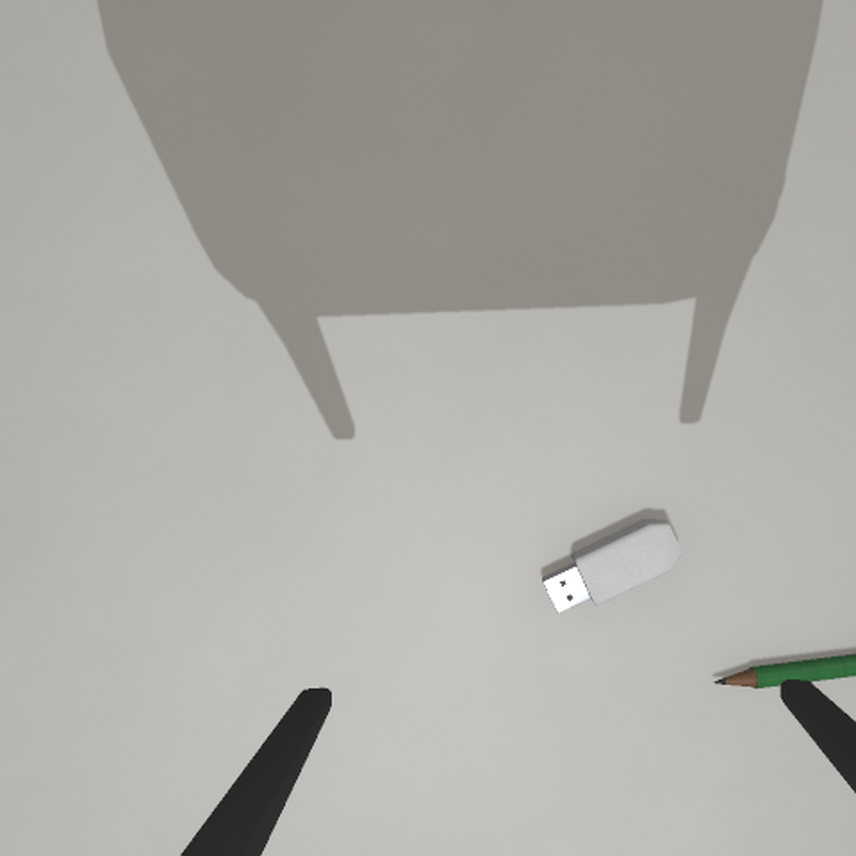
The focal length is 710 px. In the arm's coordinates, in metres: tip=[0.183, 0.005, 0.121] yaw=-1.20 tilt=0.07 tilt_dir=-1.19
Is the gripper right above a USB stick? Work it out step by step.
USB stick: at (614, 564)
Where the gripper would land: (511, 556)
Error right in the image ≈ 0.032 m
Error up in the image ≈ -0.001 m
Image right, in the arm's axes = (cos(yaw), sin(yaw)) = (cos(-1.20), sin(-1.20)) = (0.362, -0.932)
Image up, in the arm's axes = (-sin(yaw), cos(yaw)) = (0.932, 0.362)
Move = error right × image right + error up × image up = 0.032 × (0.362, -0.932) + (-0.001) × (0.932, 0.362) = (0.011, -0.030) m
Goal = tip + move = (0.183, 0.005) + (0.011, -0.030) = (0.194, -0.025) m
Distance to move = √(0.011² + (-0.030)²) = 0.032 m
Lined up (within 0.02 m)? 0.032 ≥ 0.02, so no
